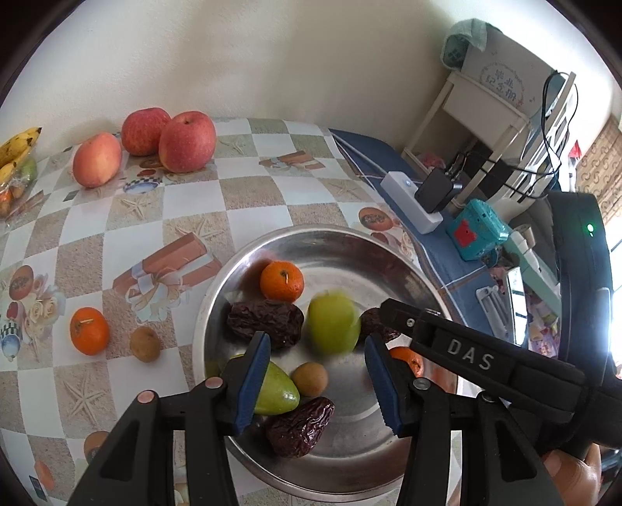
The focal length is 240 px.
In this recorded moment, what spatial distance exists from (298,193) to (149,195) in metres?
0.171

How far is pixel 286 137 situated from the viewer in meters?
0.339

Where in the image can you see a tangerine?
[89,331]

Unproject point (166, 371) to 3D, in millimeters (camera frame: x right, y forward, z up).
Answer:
(-106, 137, -69)

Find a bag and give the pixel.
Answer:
(15,152)

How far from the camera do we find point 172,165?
0.215 meters

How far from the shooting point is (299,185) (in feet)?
0.899

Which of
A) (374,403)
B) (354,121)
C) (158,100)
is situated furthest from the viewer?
(354,121)

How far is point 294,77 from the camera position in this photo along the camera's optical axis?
313 millimetres

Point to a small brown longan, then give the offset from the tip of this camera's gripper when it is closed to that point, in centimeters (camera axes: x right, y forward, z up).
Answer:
[310, 378], offset (-0.3, 2.0, -3.6)

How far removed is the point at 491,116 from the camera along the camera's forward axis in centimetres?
30.0

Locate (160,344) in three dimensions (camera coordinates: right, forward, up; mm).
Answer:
(-114, 144, -52)

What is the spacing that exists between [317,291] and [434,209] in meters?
0.223

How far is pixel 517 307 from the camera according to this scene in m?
0.247

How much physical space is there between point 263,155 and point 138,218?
0.646 ft

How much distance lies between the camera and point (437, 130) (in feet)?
1.657

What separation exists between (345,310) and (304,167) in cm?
23.4

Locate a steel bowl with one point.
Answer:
(350, 241)

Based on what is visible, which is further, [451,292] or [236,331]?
[451,292]

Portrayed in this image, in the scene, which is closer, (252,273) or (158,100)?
(252,273)

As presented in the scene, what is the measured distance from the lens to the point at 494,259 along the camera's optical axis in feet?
1.177
